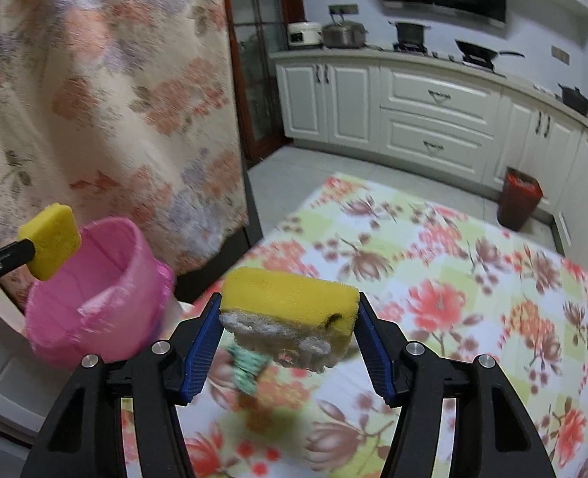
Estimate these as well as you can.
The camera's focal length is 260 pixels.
the spot at column 187, row 211 depth ... 51.2 centimeters
farthest of the spot at column 181, row 327 and the spot at column 250, row 418 ... the spot at column 250, row 418
the spot at column 243, row 312 z distance from camera ... 10.4 centimeters
